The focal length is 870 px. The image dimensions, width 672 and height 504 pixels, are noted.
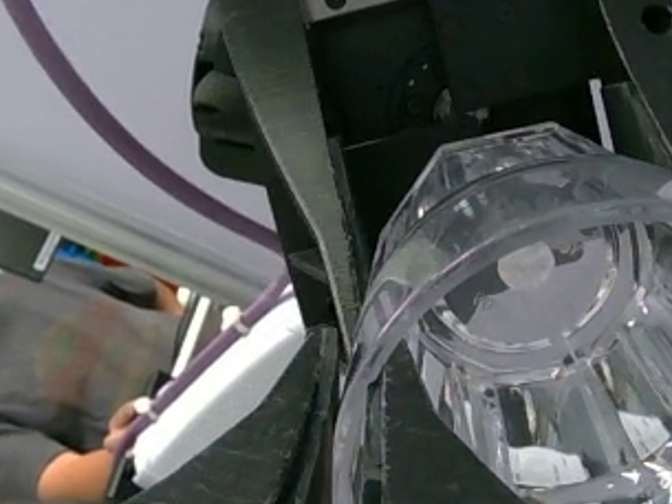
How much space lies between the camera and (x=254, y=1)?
0.699 ft

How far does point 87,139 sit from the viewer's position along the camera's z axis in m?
0.754

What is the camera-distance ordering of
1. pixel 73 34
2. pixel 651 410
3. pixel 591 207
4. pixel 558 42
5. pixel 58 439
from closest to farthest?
pixel 591 207 → pixel 651 410 → pixel 558 42 → pixel 73 34 → pixel 58 439

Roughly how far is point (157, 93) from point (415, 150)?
1.701 ft

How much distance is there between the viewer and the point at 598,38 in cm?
20.6

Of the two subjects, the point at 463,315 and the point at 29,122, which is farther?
the point at 29,122

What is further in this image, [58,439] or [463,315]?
[58,439]

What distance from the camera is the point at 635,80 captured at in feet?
0.634

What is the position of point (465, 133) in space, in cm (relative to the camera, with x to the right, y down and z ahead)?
(3.3, -3.0, 21.6)

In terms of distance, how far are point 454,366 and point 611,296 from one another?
3.5 cm

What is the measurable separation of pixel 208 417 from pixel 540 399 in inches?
11.92

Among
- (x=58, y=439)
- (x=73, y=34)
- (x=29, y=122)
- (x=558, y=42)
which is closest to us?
(x=558, y=42)

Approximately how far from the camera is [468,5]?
213 millimetres

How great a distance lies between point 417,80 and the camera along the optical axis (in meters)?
0.220

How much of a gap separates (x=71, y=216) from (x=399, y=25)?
2.048 feet

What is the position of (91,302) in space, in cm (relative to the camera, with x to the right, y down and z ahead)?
(-41.9, 8.7, 152.2)

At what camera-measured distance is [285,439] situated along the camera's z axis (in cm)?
9.5

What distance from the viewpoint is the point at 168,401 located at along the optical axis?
48.4cm

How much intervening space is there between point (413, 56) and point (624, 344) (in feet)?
0.307

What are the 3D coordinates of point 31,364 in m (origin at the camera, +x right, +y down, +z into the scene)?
(-0.460, 0.170, 1.347)

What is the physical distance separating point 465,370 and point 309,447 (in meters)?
0.076

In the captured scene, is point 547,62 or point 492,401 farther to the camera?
point 547,62

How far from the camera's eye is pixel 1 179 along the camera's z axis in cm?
78.4
